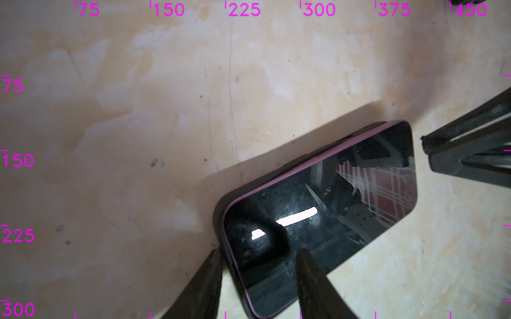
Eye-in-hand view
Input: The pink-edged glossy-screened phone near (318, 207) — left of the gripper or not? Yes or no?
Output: No
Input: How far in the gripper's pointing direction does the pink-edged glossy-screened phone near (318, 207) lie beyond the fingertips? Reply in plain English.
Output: Approx. 0.022 m.
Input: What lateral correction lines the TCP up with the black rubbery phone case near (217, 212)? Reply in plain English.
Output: 0.021 m to the left.
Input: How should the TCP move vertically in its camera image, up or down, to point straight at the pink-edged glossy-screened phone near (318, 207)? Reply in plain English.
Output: Direction: up.
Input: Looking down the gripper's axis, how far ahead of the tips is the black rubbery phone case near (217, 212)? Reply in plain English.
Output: Something like 0.010 m.
